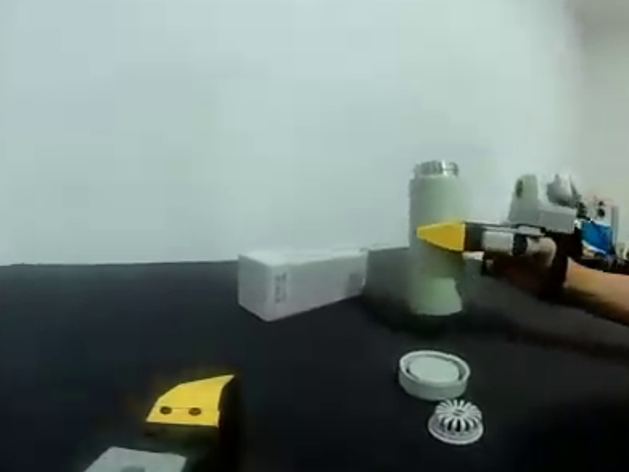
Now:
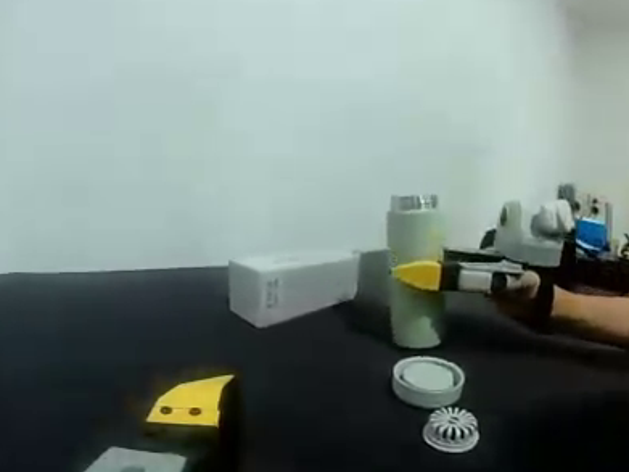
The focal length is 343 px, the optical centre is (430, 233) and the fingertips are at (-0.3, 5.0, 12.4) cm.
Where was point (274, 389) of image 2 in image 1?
[277, 386]
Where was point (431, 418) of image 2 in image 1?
[437, 410]
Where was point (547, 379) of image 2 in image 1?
[551, 374]
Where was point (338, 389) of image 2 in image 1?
[347, 381]
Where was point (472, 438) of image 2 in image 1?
[476, 431]
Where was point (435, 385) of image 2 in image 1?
[440, 378]
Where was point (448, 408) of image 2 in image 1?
[454, 400]
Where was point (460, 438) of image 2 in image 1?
[465, 430]
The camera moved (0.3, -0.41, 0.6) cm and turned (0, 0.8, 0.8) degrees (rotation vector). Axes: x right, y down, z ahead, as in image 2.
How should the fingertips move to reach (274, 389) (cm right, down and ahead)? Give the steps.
Same point in image 1: (277, 386)
Lens distortion: too large to triangulate
Estimated depth ≈ 24.2 cm
Right of the camera ≈ -12.9 cm
Down from the camera ≈ 12.9 cm
Offset = (right, down, depth) − fingertips = (-12.9, 12.9, 24.2) − (-0.3, 5.0, 12.4) = (-12.6, 7.9, 11.8) cm
Is that point where the fingertips would close? no
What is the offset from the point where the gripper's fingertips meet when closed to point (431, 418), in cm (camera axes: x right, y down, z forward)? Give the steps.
Same point in image 1: (437, 410)
Lens distortion: too large to triangulate
Estimated depth ≈ 22.3 cm
Right of the camera ≈ 0.1 cm
Down from the camera ≈ 13.4 cm
Offset = (right, down, depth) − fingertips = (0.1, 13.4, 22.3) − (-0.3, 5.0, 12.4) = (0.4, 8.4, 9.9) cm
Is that point where the fingertips would close? no
